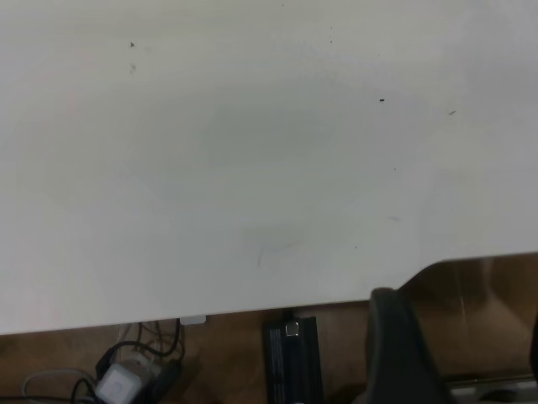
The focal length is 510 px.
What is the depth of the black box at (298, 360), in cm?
118.7
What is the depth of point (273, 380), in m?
1.177
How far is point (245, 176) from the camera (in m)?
0.412
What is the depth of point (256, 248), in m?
0.400
